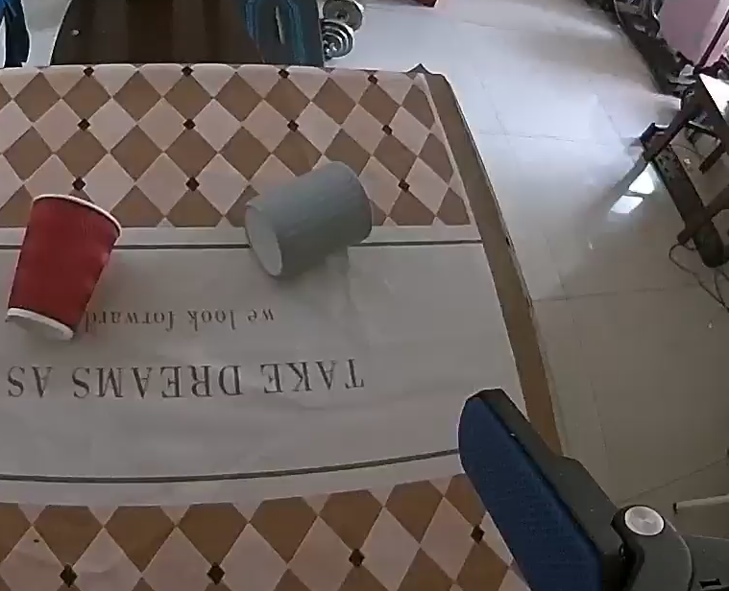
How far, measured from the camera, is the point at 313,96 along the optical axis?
0.705 metres

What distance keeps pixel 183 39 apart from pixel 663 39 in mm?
2387

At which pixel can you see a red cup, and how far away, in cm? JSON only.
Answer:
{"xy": [62, 264], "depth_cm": 44.7}

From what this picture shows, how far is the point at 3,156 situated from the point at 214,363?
326mm

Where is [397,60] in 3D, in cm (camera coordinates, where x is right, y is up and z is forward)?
(13.4, 77.0, 187.6)

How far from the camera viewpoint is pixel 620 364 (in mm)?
1591

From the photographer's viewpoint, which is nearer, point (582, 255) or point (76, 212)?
point (76, 212)

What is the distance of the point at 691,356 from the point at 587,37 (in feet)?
4.872

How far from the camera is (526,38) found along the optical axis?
7.226 ft

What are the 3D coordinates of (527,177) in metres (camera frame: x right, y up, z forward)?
(0.527, 0.353, 1.802)

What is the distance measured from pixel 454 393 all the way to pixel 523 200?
50.51 inches

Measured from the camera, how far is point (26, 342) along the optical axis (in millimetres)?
472

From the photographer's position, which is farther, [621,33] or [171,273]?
[621,33]

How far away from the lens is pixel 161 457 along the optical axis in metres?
0.474

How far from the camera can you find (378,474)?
52.9 centimetres

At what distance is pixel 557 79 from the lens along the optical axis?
2.129 metres

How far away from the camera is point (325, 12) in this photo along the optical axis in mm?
1791

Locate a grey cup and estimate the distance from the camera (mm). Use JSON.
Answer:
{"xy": [307, 219], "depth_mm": 531}

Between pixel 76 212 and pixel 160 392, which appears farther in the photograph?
pixel 160 392
